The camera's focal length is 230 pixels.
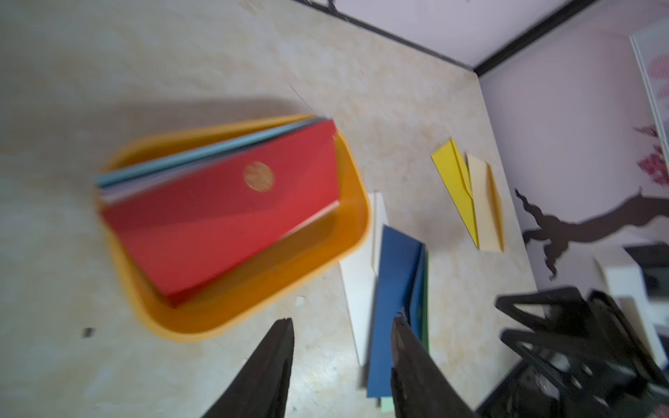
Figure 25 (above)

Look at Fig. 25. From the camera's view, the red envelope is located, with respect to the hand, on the left.
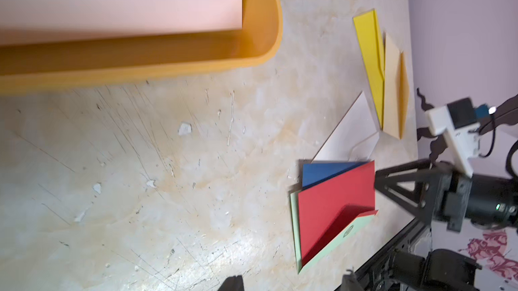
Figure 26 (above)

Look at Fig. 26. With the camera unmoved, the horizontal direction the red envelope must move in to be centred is left.
